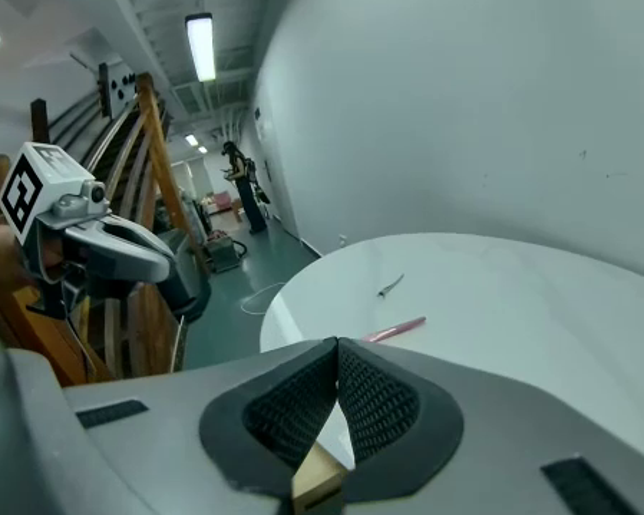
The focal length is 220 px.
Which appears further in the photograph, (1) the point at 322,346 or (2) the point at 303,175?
(2) the point at 303,175

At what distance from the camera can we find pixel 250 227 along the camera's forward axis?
3.988 m

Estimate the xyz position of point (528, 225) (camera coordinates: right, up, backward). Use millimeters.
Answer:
(515, 67, -401)

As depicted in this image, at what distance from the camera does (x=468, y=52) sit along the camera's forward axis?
1.107ft

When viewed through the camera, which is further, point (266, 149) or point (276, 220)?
point (276, 220)

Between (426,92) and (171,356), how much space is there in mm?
1872

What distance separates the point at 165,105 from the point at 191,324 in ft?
10.329

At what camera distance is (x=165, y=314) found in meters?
1.377

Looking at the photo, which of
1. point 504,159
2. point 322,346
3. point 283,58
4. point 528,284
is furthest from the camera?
point 283,58

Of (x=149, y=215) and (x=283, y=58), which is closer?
(x=283, y=58)

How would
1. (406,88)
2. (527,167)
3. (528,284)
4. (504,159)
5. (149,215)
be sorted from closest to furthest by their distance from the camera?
(528,284)
(527,167)
(504,159)
(406,88)
(149,215)

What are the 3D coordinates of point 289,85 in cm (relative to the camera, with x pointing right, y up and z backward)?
(-29.7, 139.0, -144.8)

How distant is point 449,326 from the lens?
11.55 inches

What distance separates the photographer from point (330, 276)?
1.661 ft

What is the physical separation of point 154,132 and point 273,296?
2045 millimetres

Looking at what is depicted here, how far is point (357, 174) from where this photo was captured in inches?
41.70

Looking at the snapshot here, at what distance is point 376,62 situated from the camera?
626mm

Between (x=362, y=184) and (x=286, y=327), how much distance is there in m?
0.886

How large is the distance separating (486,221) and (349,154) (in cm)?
78.7

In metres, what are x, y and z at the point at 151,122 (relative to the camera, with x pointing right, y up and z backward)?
(-1.765, 1.301, -1.650)

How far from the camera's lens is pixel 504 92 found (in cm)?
32.0

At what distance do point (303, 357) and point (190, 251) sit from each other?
2.164 meters

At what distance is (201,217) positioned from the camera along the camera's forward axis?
3.178 metres
